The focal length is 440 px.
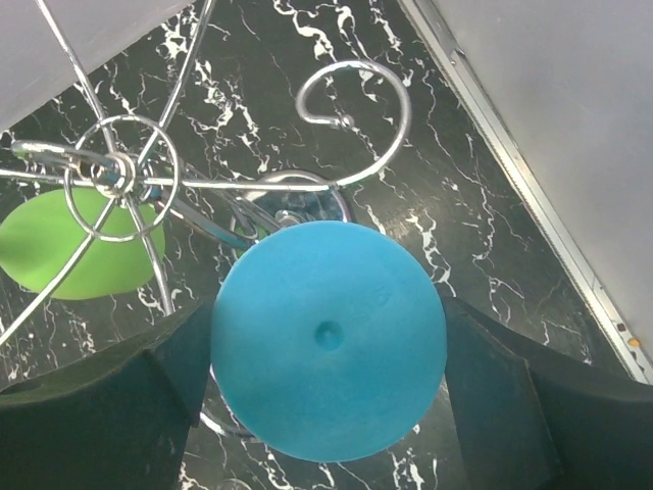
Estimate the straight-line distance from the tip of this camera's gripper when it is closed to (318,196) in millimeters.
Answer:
347

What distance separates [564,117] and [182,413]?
373 millimetres

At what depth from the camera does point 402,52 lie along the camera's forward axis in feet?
1.642

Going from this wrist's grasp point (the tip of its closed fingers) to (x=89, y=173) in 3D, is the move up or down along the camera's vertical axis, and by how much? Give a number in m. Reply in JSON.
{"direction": "up", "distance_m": 0.050}

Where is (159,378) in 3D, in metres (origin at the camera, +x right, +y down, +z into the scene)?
(-0.036, 0.029, 0.097)

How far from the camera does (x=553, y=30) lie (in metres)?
0.314

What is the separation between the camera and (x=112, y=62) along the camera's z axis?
1.848 ft

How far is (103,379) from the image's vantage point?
0.258 ft

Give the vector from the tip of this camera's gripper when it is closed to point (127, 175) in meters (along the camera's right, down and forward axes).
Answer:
(-0.086, -0.051, 0.042)

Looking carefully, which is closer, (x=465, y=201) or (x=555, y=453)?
(x=555, y=453)

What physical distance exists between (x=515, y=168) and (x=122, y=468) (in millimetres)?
478

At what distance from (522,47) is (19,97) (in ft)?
1.897

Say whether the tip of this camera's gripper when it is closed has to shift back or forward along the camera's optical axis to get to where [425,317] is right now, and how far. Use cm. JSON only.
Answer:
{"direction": "back", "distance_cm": 2.0}

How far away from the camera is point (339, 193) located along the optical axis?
1.622 feet

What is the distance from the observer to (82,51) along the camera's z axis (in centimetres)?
54.0

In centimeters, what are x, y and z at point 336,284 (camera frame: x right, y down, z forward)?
(0.3, 1.2, 13.0)

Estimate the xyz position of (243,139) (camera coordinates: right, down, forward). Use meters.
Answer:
(-0.098, -0.125, 0.528)

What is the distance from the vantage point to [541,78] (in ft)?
1.196

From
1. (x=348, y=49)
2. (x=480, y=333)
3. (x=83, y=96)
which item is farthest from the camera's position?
(x=83, y=96)

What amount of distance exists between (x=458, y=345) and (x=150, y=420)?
80 millimetres

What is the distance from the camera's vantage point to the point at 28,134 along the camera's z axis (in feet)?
1.900

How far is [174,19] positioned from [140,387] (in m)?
0.576

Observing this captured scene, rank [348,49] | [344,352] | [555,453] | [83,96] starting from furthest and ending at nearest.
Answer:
[83,96]
[348,49]
[344,352]
[555,453]

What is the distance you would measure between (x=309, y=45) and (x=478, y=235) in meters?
0.292

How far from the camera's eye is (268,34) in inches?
20.82

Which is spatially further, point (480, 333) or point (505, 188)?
point (505, 188)

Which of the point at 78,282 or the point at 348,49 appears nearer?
the point at 78,282
